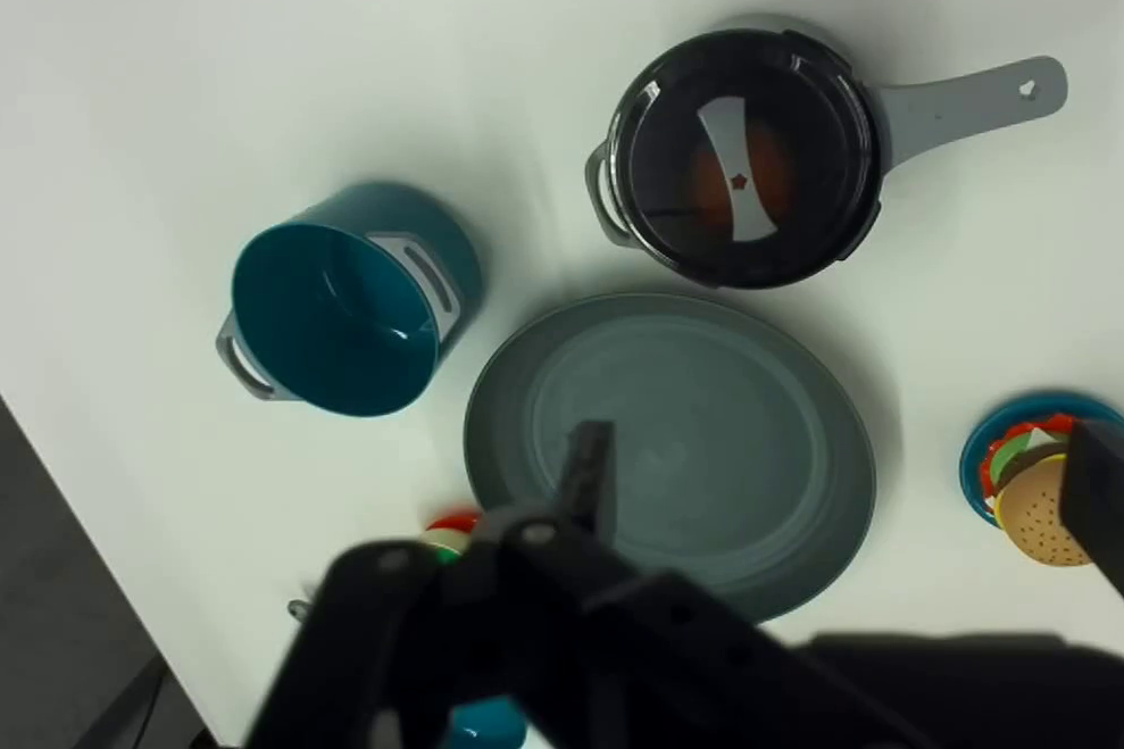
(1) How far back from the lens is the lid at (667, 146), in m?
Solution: 0.345 m
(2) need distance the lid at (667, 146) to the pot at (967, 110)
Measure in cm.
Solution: 12.2 cm
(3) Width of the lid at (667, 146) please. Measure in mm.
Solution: 110 mm
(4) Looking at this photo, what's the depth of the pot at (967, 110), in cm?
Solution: 33.6 cm
